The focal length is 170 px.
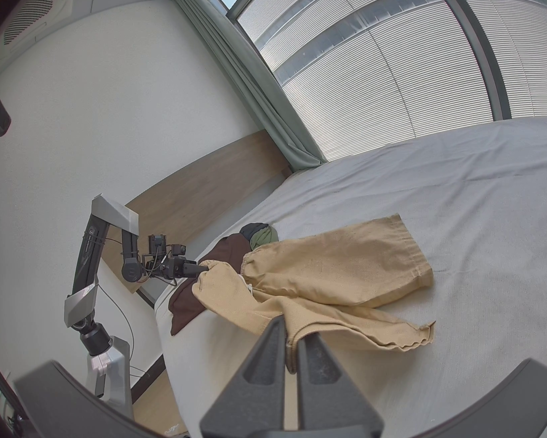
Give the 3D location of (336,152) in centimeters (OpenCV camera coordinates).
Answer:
(48.7, -52.3, 125.9)

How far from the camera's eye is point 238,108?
132.1cm

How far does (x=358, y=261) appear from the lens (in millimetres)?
319

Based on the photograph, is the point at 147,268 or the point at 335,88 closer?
the point at 147,268

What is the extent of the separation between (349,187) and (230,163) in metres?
0.877

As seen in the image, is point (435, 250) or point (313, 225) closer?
point (435, 250)

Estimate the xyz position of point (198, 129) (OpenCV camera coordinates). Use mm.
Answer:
(-544, -637, 1116)

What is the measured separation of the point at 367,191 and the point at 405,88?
0.856 meters

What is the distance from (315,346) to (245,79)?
1.599 metres

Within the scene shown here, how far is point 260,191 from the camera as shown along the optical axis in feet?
4.371

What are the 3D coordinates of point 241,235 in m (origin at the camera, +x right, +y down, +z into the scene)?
(-0.132, 0.066, 0.713)

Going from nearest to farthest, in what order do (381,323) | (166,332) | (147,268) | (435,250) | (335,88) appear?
(381,323) < (435,250) < (147,268) < (166,332) < (335,88)

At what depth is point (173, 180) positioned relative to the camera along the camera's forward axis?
0.974 metres

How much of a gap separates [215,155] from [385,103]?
1185mm

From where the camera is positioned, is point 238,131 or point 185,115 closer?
point 185,115

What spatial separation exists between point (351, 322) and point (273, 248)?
0.328 metres

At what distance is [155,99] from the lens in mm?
927

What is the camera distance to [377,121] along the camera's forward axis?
0.949 metres

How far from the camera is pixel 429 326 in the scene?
0.139 m

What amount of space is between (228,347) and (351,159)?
111.4 centimetres

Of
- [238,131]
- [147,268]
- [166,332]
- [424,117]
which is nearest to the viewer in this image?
[147,268]

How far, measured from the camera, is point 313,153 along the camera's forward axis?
4.323ft

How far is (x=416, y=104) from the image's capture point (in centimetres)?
73.3
